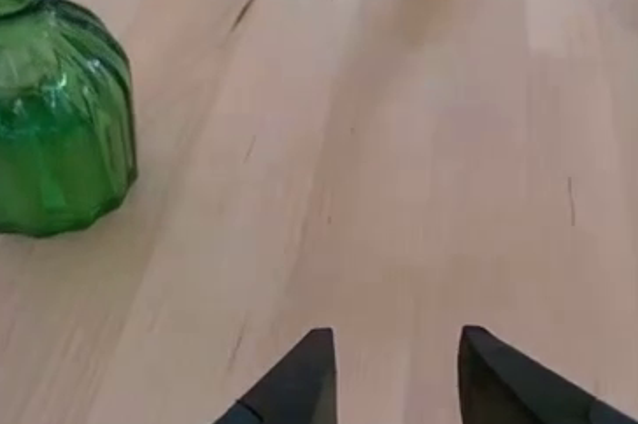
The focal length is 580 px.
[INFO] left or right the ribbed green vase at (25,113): Left.
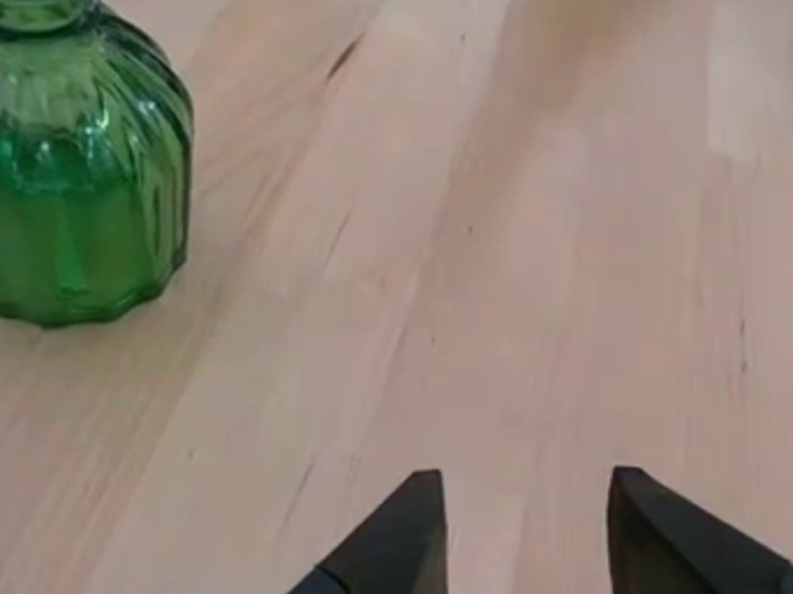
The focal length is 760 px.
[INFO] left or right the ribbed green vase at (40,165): Left.
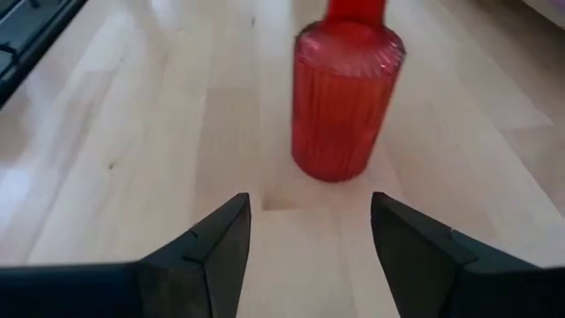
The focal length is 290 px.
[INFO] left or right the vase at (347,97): Right.
